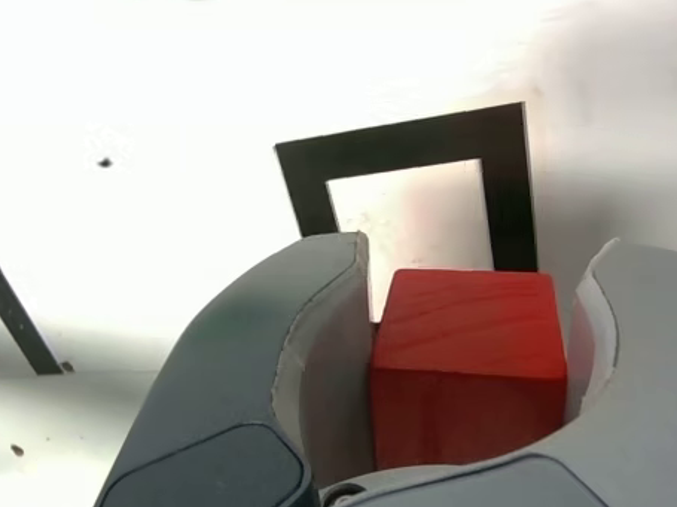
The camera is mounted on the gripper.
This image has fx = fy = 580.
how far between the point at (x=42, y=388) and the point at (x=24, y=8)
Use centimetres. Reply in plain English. Roughly 21.6 centimeters in a straight line.
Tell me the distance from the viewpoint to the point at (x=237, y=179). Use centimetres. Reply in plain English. About 25.0 centimeters from the camera.
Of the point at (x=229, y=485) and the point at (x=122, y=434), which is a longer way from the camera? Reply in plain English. Probably the point at (x=122, y=434).
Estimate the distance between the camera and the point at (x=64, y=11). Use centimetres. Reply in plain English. I'd say 23.4 centimeters.
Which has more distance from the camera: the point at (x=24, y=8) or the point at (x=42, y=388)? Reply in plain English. The point at (x=42, y=388) is farther.
